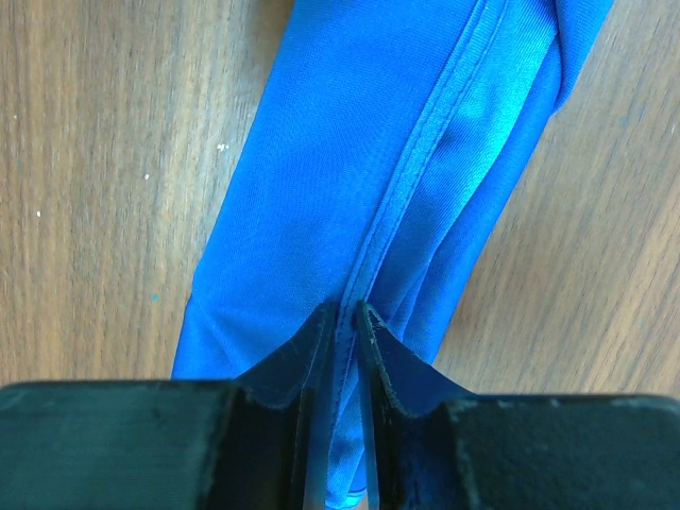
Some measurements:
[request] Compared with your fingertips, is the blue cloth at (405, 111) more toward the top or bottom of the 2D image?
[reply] top
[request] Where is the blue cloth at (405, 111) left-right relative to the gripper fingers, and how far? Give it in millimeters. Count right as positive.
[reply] 18
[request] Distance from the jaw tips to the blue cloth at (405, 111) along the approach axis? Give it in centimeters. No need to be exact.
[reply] 3
